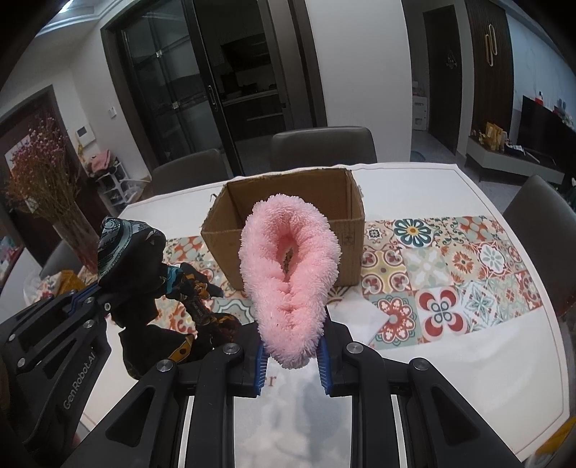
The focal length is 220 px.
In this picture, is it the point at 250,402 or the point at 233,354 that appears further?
the point at 250,402

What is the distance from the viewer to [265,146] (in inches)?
117.55

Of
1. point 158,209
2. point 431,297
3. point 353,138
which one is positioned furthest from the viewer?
point 158,209

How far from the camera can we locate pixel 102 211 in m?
1.599

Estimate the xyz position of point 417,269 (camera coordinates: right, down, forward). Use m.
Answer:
(0.241, 0.040, 0.375)

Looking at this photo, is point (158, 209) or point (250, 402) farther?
point (158, 209)

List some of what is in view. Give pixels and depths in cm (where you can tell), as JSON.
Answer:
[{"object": "box", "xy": [346, 202]}, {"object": "patterned runner", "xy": [468, 274], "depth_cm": 33.5}]

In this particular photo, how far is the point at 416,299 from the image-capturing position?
334 millimetres

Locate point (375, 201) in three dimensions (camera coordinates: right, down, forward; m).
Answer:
(0.218, -0.121, 0.536)

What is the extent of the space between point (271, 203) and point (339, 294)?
0.972 feet

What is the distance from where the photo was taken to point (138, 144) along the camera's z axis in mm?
1459

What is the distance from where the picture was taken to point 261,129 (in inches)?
126.41

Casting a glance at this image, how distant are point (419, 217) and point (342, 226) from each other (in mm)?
312

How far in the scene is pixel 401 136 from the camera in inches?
50.28

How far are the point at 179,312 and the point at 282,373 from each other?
0.250 meters

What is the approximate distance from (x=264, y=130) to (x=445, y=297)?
358.6cm

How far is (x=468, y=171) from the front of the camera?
185.9cm

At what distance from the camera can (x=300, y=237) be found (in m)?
0.111
